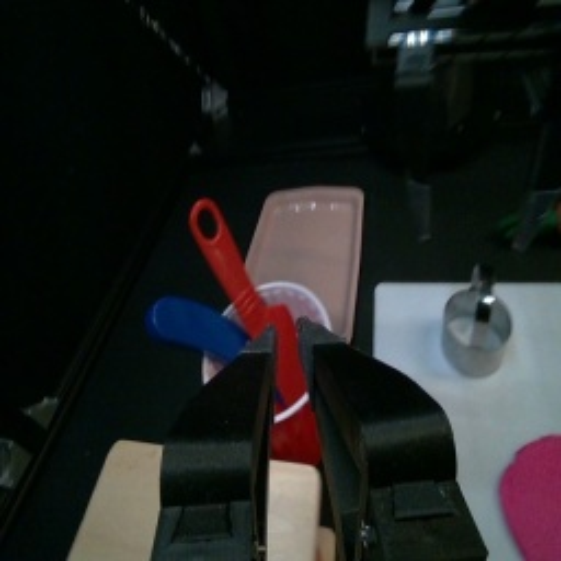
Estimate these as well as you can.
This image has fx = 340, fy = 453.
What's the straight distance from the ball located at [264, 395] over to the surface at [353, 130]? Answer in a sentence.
This image doesn't seem to have a ball in it.
Where in the image do you see a pink tray, and how far from the camera (in cm)?
[305, 231], 45.7 cm
Is the surface at [110, 500] in front of the surface at [404, 384], as seen from the camera?
No
Tell me how far into the scene the surface at [255, 448] sits, measured from the camera. Answer in a sentence.
From the look of it, the surface at [255, 448] is 7.4 cm from the camera.
